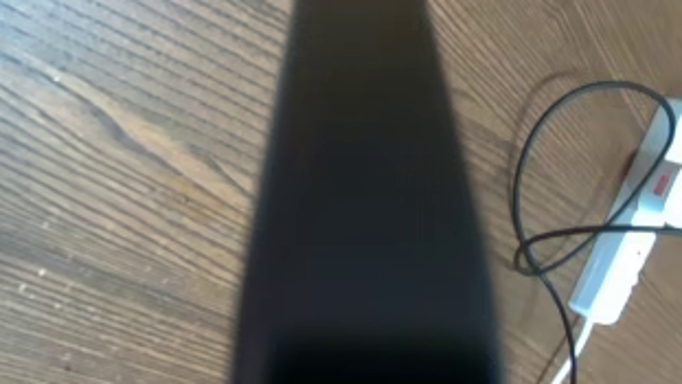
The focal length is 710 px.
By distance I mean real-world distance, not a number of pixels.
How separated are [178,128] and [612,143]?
1.323 ft

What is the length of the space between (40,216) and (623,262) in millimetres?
507

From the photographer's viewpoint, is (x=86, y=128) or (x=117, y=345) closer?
(x=86, y=128)

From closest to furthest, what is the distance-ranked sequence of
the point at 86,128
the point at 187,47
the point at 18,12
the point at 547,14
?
the point at 18,12
the point at 86,128
the point at 187,47
the point at 547,14

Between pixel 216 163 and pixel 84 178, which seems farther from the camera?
pixel 216 163

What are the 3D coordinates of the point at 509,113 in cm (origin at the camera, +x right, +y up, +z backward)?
(11.7, 5.4, -50.8)

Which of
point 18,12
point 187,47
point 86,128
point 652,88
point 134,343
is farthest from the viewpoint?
point 652,88

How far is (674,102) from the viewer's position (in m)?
0.635

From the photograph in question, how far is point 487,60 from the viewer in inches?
18.77

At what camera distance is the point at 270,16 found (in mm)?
361

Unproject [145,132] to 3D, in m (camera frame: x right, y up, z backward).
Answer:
(-0.092, 0.027, -0.334)

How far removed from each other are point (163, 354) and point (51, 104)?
147 mm

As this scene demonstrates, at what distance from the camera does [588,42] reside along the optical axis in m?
0.545

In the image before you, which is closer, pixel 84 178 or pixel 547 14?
pixel 84 178

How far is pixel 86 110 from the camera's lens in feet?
1.026

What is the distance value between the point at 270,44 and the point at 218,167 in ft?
0.221

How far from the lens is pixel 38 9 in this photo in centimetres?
28.9

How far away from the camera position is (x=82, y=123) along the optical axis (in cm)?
31.3

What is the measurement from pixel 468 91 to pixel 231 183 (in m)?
0.182

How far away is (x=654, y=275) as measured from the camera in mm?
749

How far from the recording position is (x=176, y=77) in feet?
1.106

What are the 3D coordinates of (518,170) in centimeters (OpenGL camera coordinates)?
(12.8, 1.5, -52.6)

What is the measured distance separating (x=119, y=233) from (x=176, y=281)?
45 millimetres
